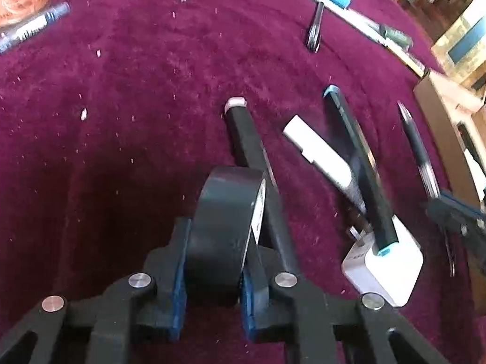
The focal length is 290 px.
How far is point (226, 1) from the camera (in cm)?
26.2
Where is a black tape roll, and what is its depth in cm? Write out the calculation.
Position in the image: (229, 213)
Endpoints: (192, 225), (249, 240)
Apparent size = sqrt((249 - 192)^2 + (240 - 225)^2) = 59 px
Real size: about 1.9 cm
Depth = focal length * real size / apparent size = 290 * 1.9 / 59 = 9.3 cm
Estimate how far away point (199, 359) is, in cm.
11.1
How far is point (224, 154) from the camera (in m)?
0.172
